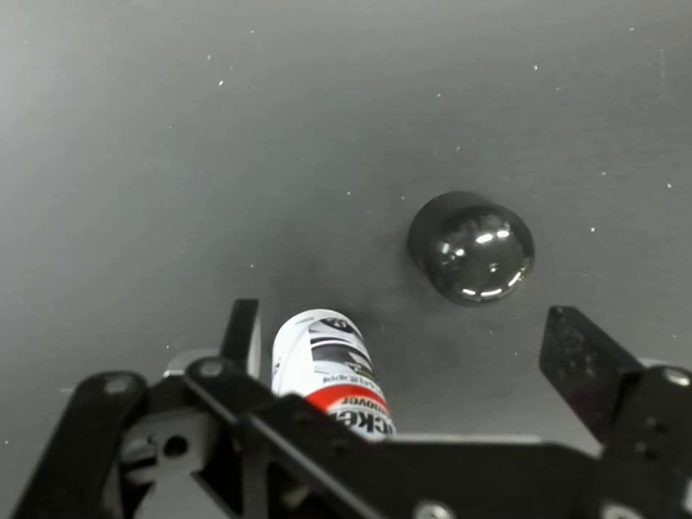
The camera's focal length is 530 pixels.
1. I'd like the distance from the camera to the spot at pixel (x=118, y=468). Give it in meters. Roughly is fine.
0.08 m
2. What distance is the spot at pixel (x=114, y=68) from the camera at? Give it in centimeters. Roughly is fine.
25 cm
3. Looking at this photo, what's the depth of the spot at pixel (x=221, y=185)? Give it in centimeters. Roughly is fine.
27 cm
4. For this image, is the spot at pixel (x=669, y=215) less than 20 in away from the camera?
yes
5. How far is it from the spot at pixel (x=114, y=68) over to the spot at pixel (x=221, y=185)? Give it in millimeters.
75 mm
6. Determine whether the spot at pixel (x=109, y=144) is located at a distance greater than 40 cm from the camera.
no
